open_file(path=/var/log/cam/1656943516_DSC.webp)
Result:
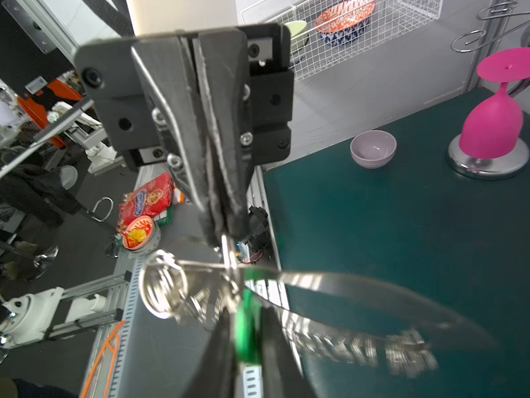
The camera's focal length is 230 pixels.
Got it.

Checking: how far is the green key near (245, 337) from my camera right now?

8.0 cm.

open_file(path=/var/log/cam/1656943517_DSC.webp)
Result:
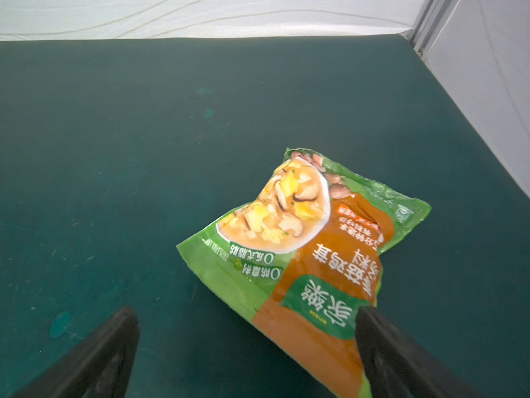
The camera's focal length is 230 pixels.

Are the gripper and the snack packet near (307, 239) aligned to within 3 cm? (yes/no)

No.

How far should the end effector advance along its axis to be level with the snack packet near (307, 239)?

6.7 cm.

